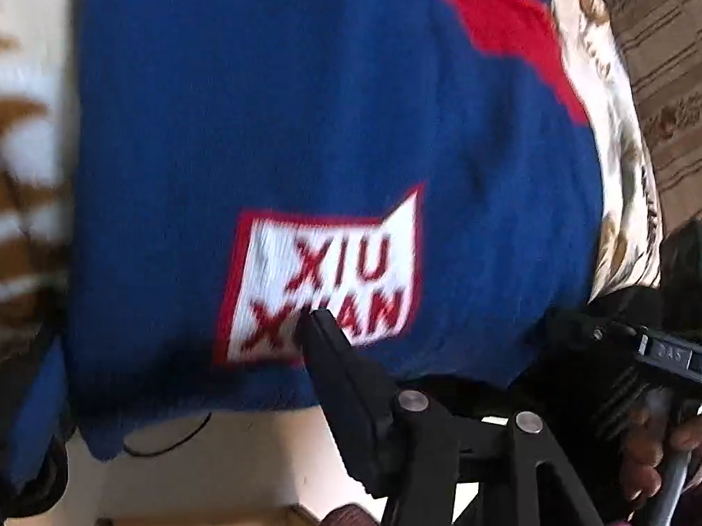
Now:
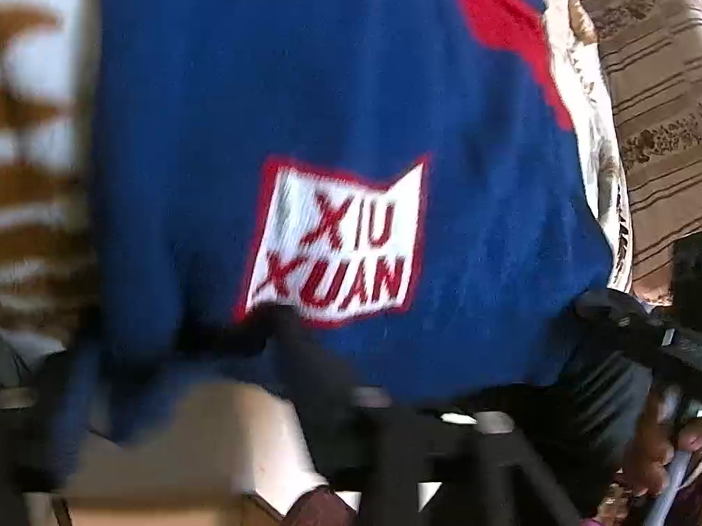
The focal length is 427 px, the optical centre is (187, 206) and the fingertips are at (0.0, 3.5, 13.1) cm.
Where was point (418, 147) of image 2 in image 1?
[412, 175]
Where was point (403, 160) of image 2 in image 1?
[396, 191]
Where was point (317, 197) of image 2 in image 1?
[297, 243]
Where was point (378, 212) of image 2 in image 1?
[371, 247]
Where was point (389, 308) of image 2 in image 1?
[387, 338]
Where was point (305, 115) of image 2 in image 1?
[284, 163]
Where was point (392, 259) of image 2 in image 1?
[390, 290]
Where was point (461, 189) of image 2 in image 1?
[461, 211]
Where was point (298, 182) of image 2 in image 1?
[275, 232]
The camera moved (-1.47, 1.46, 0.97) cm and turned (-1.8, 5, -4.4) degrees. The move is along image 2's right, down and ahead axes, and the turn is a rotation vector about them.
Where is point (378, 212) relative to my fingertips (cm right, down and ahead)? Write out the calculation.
Same point in image 1: (371, 247)
Lens distortion: small
With the camera's turn undone = (371, 247) rotated by (1.8, -5, 4.4) degrees = (325, 244)
Parallax in x = 325 - 378 = -53 px
Pixels from centre = 325 - 187 = 138 px
Depth = (focal length · move right - pixels from centre · move ahead) / parallax = (427 · (-1.47) - 138 · 0.97) / (-53) = (-627.69 - 133.86) / (-53) = -761.55 / (-53) = 14.4 cm
Right of the camera ≈ 6.9 cm
Down from the camera ≈ 0.2 cm
From the fingertips = (right, down, depth) - fingertips = (6.9, 0.2, 14.4) - (0.0, 3.5, 13.1) = (6.9, -3.3, 1.3) cm
Between the fingers? no
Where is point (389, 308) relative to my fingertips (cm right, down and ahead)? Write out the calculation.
Same point in image 1: (387, 338)
Lens distortion: large, but it has little effect on this depth
With the camera's turn undone = (387, 338) rotated by (1.8, -5, 4.4) degrees = (332, 332)
Parallax in x = 332 - 389 = -57 px
Pixels from centre = 332 - 187 = 145 px
Depth = (focal length · move right - pixels from centre · move ahead) / parallax = (427 · (-1.47) - 145 · 0.97) / (-57) = (-627.69 - 140.65) / (-57) = -768.34 / (-57) = 13.5 cm
Right of the camera ≈ 7.1 cm
Down from the camera ≈ 3.6 cm
From the fingertips = (right, down, depth) - fingertips = (7.1, 3.6, 13.5) - (0.0, 3.5, 13.1) = (7.1, 0.1, 0.4) cm
Between the fingers? no
